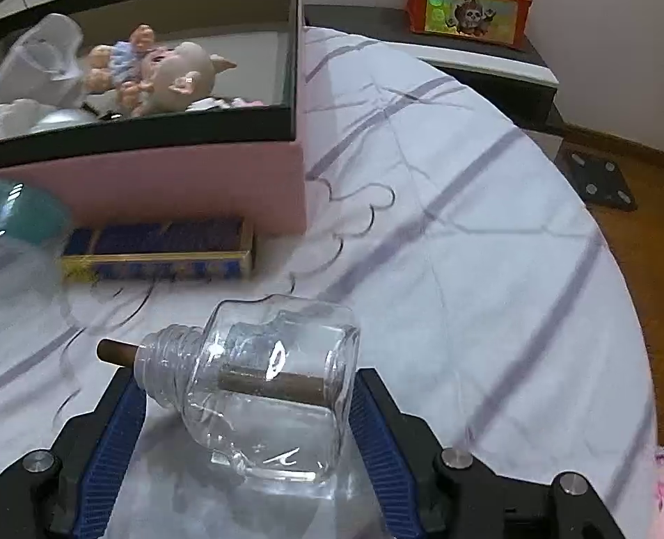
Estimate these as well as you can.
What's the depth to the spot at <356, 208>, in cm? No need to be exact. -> 18
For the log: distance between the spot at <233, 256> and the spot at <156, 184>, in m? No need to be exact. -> 0.04
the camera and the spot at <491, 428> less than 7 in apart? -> Yes
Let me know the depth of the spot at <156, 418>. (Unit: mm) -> 124
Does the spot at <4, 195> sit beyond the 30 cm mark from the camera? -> No
